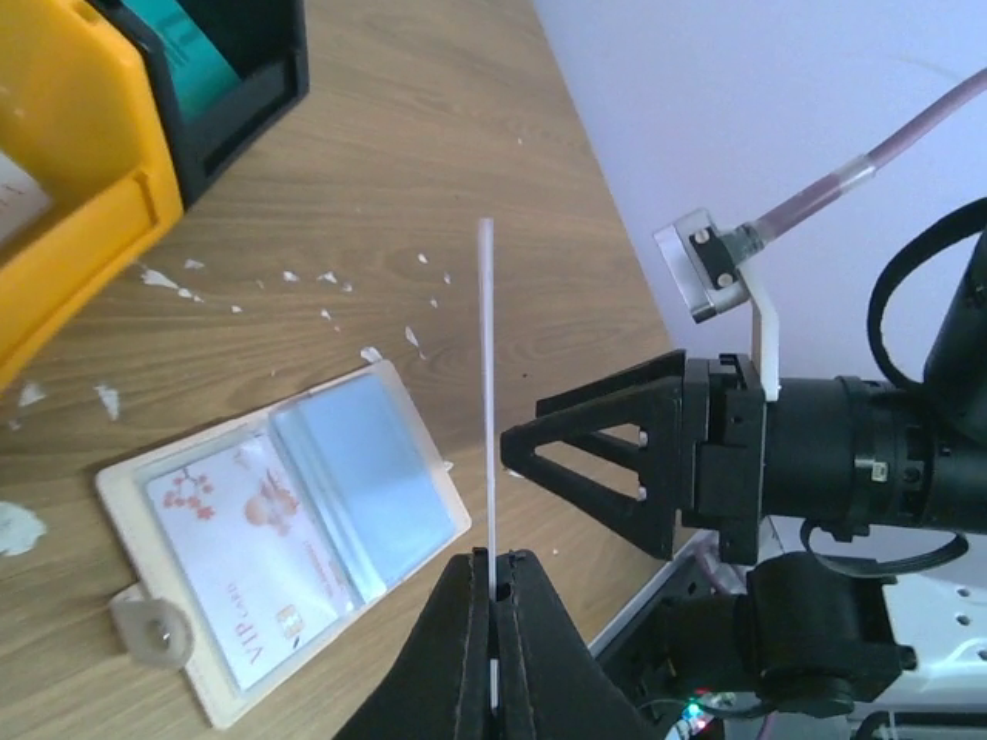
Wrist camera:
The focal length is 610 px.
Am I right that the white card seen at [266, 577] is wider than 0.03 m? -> yes
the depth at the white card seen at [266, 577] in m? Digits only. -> 0.243
